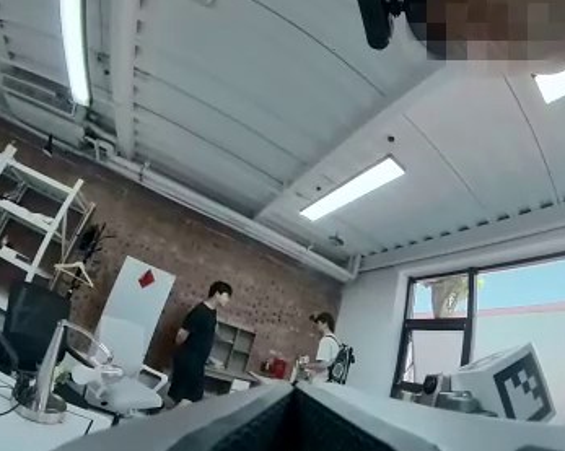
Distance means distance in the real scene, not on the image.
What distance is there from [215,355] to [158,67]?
3.183 m

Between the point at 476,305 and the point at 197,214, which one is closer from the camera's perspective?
the point at 476,305

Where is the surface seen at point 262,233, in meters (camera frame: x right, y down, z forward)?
(-0.255, 0.104, 3.200)

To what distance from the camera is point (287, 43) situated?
4.867 ft

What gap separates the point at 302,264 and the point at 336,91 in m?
2.681

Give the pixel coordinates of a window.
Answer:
[503, 300]

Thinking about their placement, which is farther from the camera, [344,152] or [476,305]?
[476,305]

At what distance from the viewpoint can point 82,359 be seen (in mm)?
1192

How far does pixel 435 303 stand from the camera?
2.799m

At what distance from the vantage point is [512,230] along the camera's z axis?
2001mm

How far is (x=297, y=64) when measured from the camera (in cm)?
160.2

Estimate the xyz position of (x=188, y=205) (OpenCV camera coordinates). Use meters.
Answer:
(-1.241, -0.274, 3.149)

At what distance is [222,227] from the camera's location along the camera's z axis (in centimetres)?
339.0

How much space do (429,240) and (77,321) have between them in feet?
14.342

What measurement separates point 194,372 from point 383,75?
2887mm

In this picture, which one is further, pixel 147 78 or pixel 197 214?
pixel 197 214

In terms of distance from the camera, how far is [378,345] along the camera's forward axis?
9.607 feet

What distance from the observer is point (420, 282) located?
3.127 m
